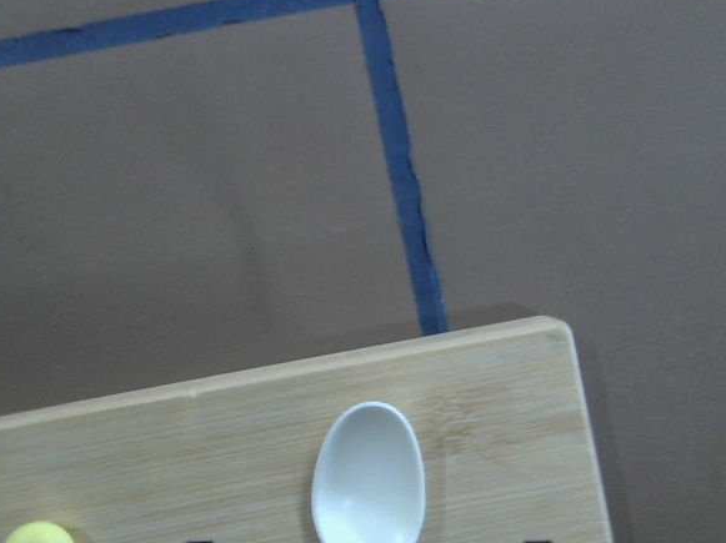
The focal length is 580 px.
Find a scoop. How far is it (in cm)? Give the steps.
Position in the image: (369, 481)
Edge pixels: (315, 472), (424, 472)
Size in pixels = 424 - 315 = 109 px
Physical size ≈ 3.2 cm
Distance from the camera = focal length · physical size / size in pixels = 580 · 3.2 / 109 = 17.0 cm
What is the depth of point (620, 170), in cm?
20.1
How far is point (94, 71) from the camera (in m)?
0.198
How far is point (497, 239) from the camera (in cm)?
19.8
